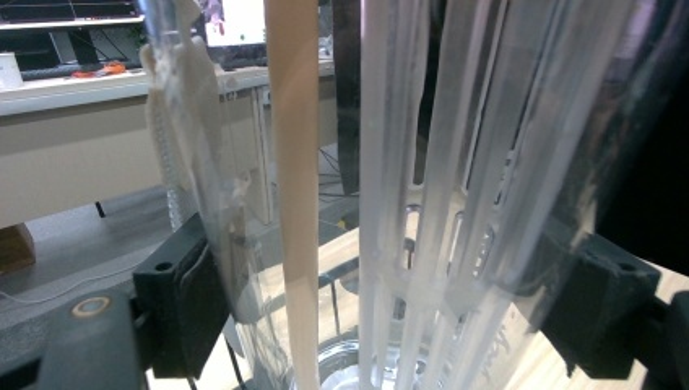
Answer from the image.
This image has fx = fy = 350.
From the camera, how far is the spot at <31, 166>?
Approximately 1.14 m.
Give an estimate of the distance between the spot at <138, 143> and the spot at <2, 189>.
I'd say 0.42 m.
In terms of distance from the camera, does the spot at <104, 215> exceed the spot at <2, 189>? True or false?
true
